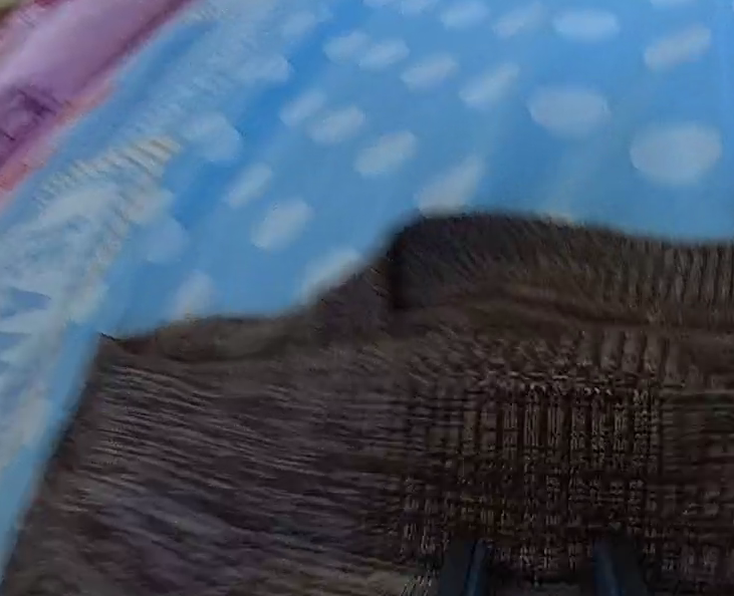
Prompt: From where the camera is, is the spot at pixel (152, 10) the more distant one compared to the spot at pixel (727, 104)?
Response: Yes

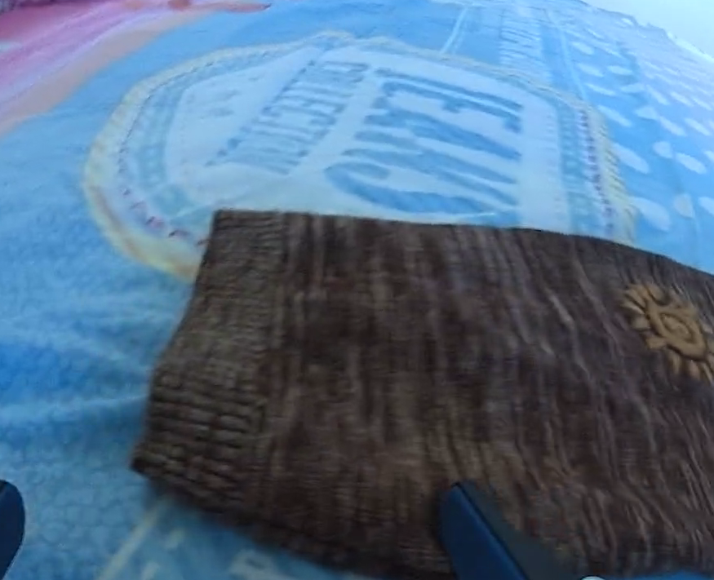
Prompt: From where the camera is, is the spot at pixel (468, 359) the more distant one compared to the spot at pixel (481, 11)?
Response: No

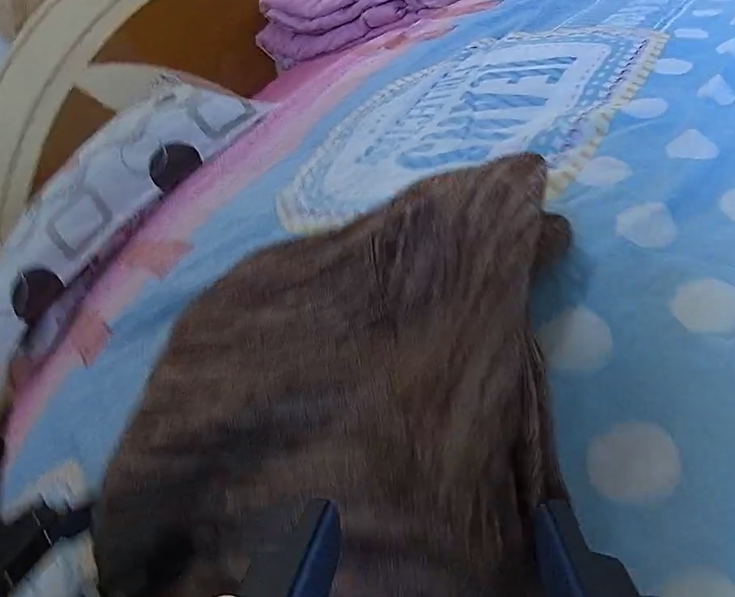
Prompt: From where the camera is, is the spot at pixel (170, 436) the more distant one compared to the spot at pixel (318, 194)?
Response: No

